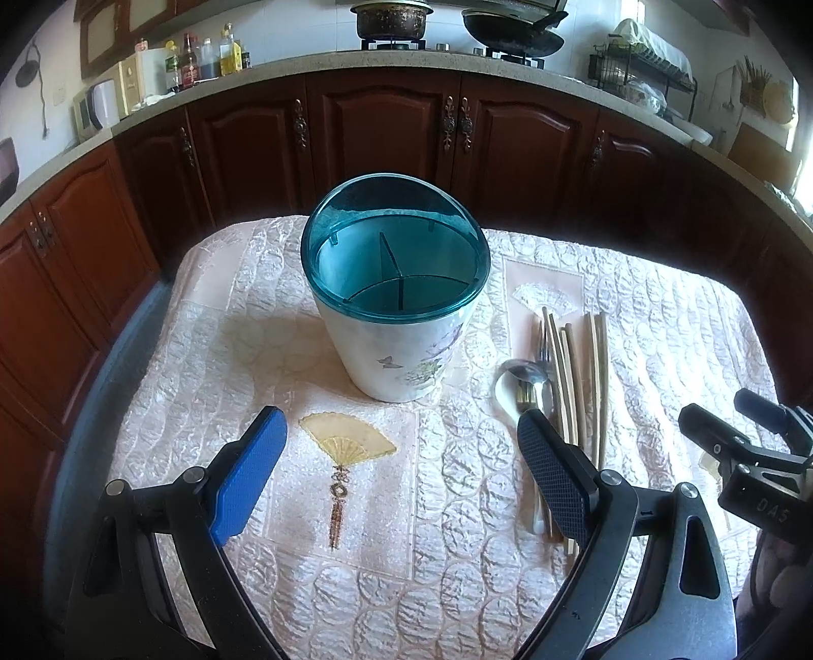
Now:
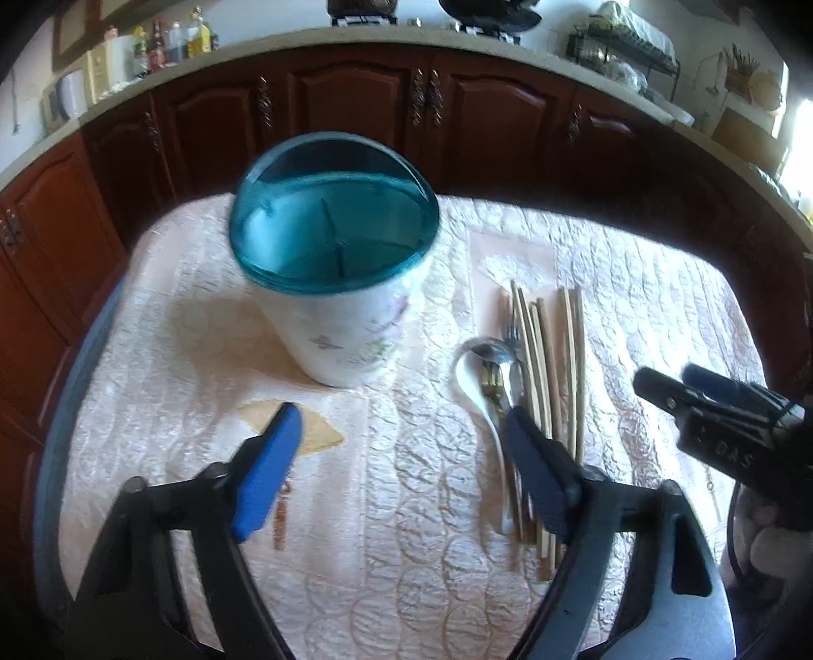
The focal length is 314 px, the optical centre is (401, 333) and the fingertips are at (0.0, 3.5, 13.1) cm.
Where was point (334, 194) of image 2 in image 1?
[391, 228]
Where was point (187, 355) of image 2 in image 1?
[244, 368]
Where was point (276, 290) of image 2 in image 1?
[352, 316]
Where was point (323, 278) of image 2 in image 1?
[386, 306]
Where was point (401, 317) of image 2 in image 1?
[454, 342]
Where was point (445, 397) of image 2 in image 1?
[485, 412]
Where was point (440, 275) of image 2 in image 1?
[479, 302]
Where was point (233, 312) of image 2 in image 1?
[289, 331]
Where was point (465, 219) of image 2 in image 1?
[502, 250]
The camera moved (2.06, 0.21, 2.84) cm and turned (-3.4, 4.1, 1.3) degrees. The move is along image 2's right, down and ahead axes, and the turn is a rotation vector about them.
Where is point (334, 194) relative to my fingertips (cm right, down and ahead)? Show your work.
Same point in image 1: (391, 228)
Lens distortion: too large to triangulate
Depth ≈ 20.2 cm
Right of the camera ≈ -4.7 cm
Down from the camera ≈ -9.8 cm
Offset = (right, down, depth) − fingertips = (-4.7, -9.8, 20.2) − (0.0, 3.5, 13.1) = (-4.7, -13.3, 7.1) cm
Between the fingers? no
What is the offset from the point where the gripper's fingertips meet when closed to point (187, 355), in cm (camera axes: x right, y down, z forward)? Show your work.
Same point in image 1: (244, 368)
Lens distortion: too large to triangulate
Depth ≈ 22.5 cm
Right of the camera ≈ -18.5 cm
Down from the camera ≈ 1.9 cm
Offset = (right, down, depth) − fingertips = (-18.5, 1.9, 22.5) − (0.0, 3.5, 13.1) = (-18.5, -1.6, 9.4) cm
Between the fingers? no
